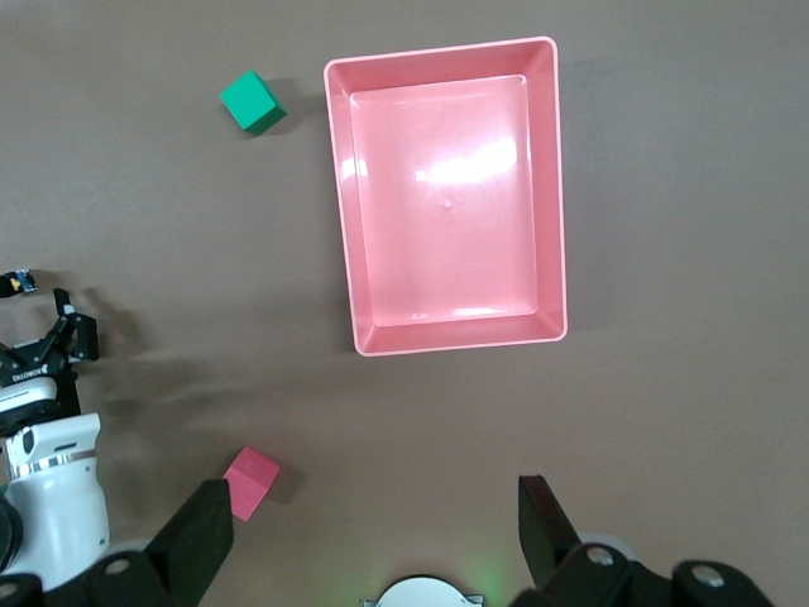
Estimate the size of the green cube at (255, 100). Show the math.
Actual size: about 5.4 cm
Endpoints: (233, 117), (271, 90)
Size in pixels = sqrt((271 - 233)^2 + (117 - 90)^2) = 47 px
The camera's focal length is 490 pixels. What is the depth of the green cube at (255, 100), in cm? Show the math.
Depth = focal length * actual size / size in pixels = 490 * 5.4 / 47 = 56.3 cm
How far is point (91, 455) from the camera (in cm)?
50.9
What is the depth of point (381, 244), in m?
0.635
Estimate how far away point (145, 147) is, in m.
0.622
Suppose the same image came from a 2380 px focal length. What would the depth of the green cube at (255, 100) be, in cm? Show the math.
Depth = focal length * actual size / size in pixels = 2380 * 5.4 / 47 = 273.4 cm
